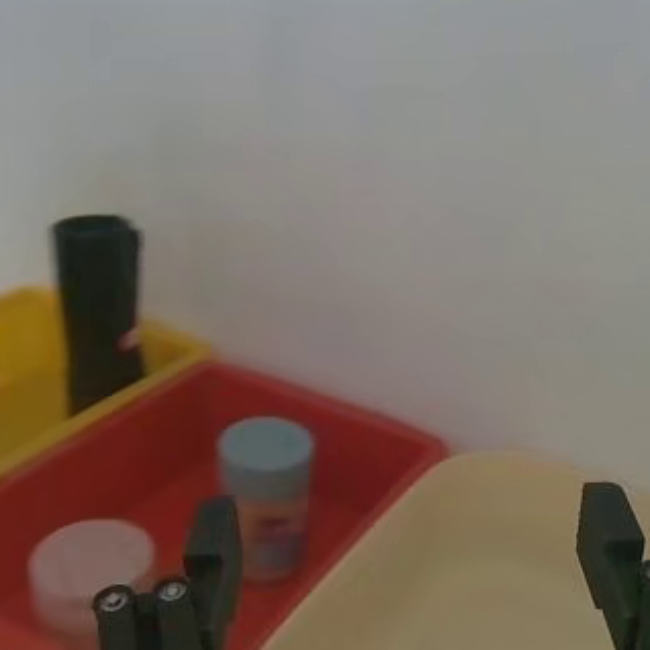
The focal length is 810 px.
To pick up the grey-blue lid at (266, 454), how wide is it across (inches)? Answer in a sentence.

The width across the grey-blue lid at (266, 454) works out to 1.8 inches.

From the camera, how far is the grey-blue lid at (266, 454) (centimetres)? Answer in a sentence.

From the lens, the grey-blue lid at (266, 454) is about 41.6 centimetres away.

